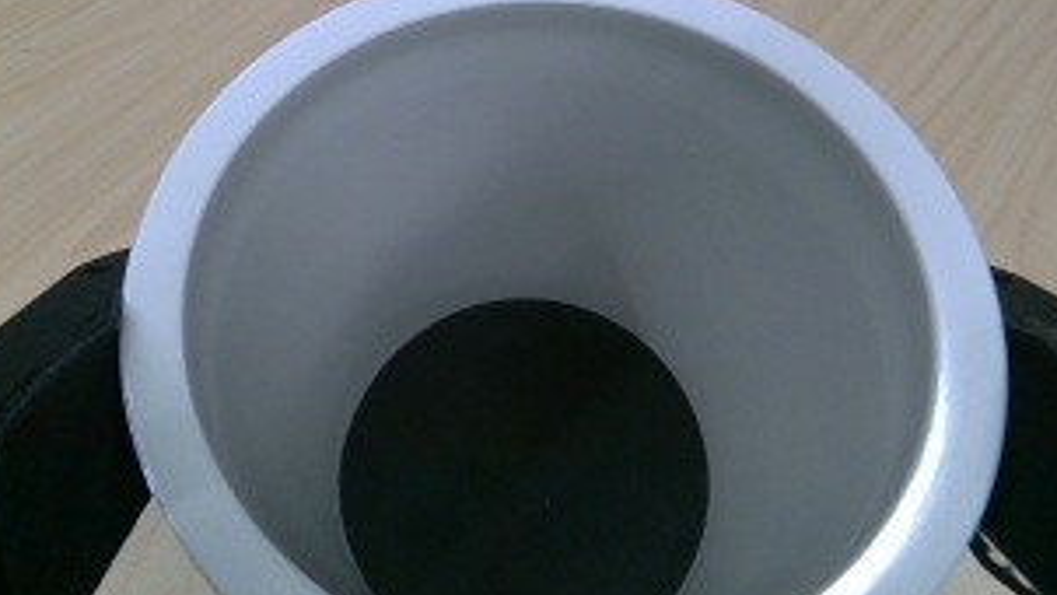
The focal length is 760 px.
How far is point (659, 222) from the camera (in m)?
0.11
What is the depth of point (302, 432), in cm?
10.8
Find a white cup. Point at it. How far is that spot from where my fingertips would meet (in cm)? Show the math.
Where the fingertips would meet: at (534, 292), depth ≈ 11.4 cm
White cup: at (554, 131), depth ≈ 10.2 cm
Forward = object depth - fingertip depth = 10.2 - 11.4 = -1.2 cm
Right of the fingertips ≈ 0.2 cm
Down from the fingertips ≈ -2.2 cm
Straight-line distance = sqrt(forward^2 + right^2 + down^2) = sqrt((-1.2)^2 + 0.2^2 + (-2.2)^2) = 2.5 cm
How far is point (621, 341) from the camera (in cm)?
13.4
